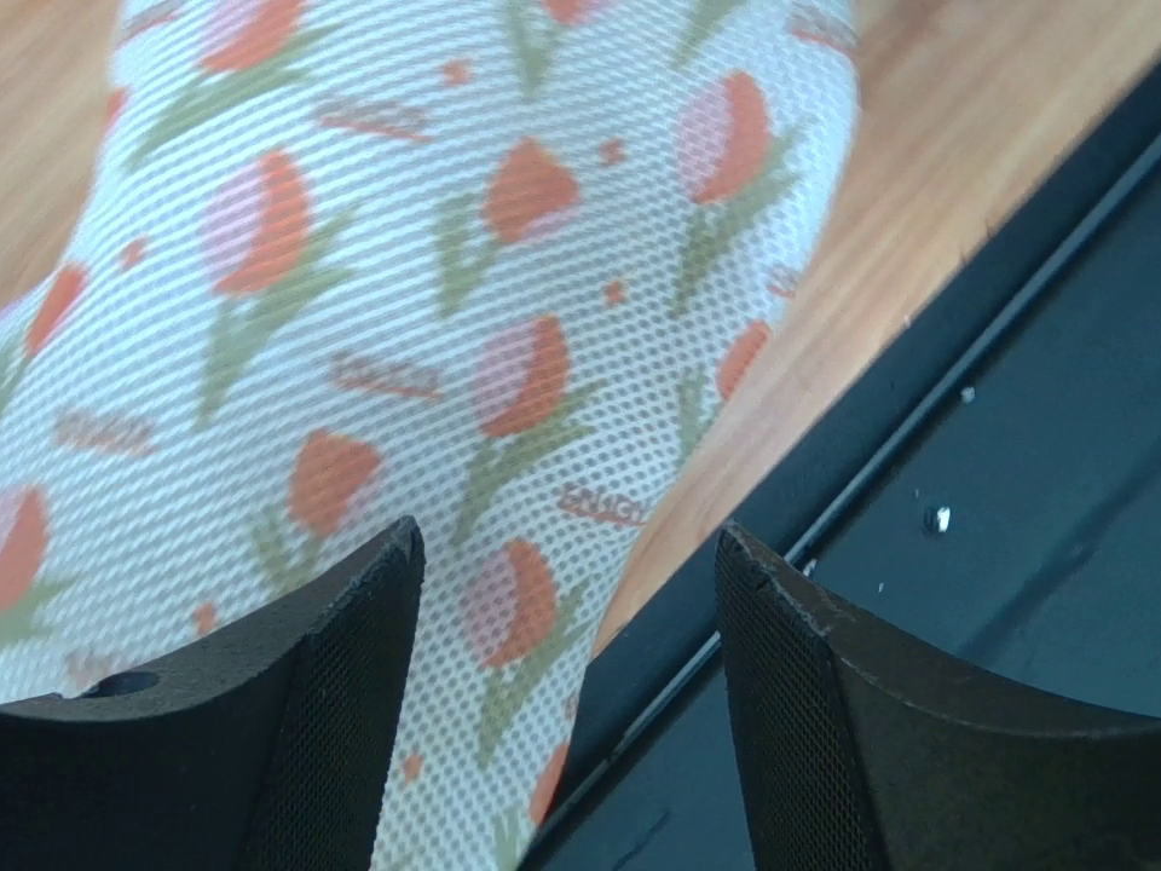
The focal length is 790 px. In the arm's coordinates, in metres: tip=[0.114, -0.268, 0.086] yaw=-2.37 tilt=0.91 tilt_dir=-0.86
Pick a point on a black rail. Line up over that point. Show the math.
Black rail: at (1057, 455)
Spot straight below the gripper: (559, 533)
Error right in the picture ≈ 0.153 m
Error up in the picture ≈ 0.018 m
Picture right, in the arm's axes = (cos(yaw), sin(yaw)) = (cos(-2.37), sin(-2.37)) = (-0.717, -0.697)
Picture up, in the arm's axes = (-sin(yaw), cos(yaw)) = (0.697, -0.717)
Move = error right × picture right + error up × picture up = 0.153 × (-0.717, -0.697) + 0.018 × (0.697, -0.717) = (-0.097, -0.120) m
Goal = tip + move = (0.114, -0.268) + (-0.097, -0.120) = (0.017, -0.388) m
Distance to move = √((-0.097)² + (-0.120)²) = 0.154 m
Lined up already (within 0.02 m)? 0.154 ≥ 0.02, so no
